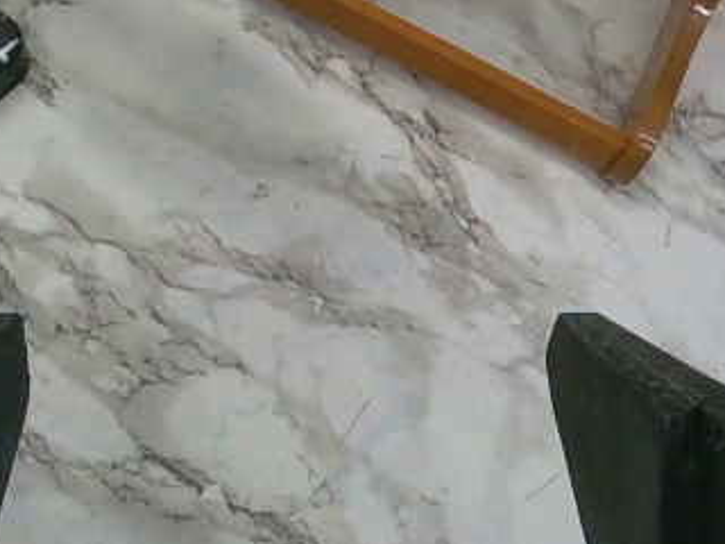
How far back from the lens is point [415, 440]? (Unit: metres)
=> approximately 0.380 metres
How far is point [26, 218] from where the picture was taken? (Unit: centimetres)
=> approximately 38.1 centimetres
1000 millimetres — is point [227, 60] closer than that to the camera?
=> yep
